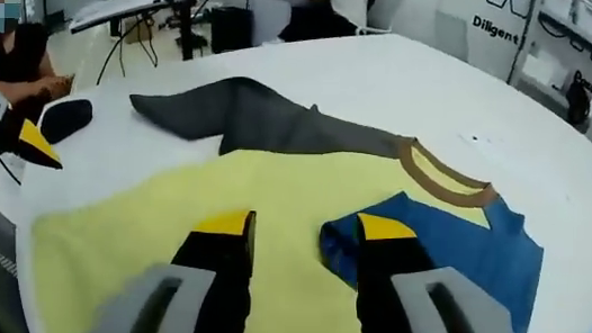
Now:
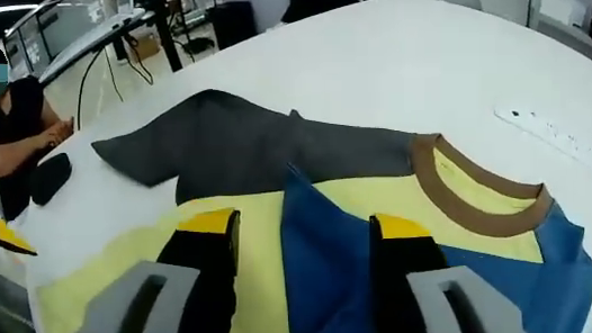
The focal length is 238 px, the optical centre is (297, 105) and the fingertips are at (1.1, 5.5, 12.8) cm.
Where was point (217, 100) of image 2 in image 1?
[250, 86]
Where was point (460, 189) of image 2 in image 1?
[429, 172]
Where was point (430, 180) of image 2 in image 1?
[408, 163]
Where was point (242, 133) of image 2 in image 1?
[274, 114]
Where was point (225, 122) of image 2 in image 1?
[259, 103]
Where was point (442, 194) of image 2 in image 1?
[417, 172]
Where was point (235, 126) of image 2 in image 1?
[269, 108]
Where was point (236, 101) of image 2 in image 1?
[266, 90]
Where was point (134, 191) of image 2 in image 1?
[171, 142]
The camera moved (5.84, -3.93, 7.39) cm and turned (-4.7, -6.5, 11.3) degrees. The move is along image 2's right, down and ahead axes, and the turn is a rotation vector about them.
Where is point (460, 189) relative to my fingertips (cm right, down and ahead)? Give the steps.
Match in image 1: (429, 172)
Lens distortion: too large to triangulate
Depth ≈ 14.0 cm
Right of the camera ≈ 12.3 cm
Down from the camera ≈ 6.3 cm
Offset = (right, down, depth) - fingertips = (12.3, 6.3, 14.0) - (1.1, 5.5, 12.8) = (11.2, 0.8, 1.2) cm
Would closing now pinch that exact spot? no
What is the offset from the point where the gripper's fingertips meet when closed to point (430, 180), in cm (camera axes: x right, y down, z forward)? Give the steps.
Match in image 1: (408, 163)
Lens distortion: too large to triangulate
Depth ≈ 15.4 cm
Right of the camera ≈ 10.1 cm
Down from the camera ≈ 5.7 cm
Offset = (right, down, depth) - fingertips = (10.1, 5.7, 15.4) - (1.1, 5.5, 12.8) = (9.0, 0.2, 2.6) cm
Would closing now pinch that exact spot? no
